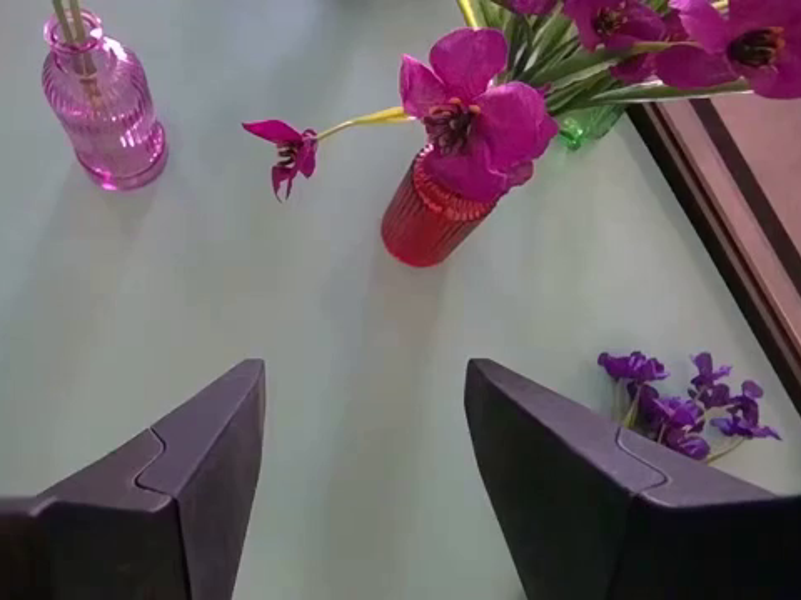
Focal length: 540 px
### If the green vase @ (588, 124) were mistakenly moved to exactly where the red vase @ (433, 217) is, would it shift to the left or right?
Left.

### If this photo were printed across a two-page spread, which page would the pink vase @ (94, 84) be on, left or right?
Left.

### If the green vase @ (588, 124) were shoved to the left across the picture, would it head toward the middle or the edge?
The middle.

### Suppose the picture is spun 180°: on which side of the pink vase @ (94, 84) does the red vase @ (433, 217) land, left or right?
Left.

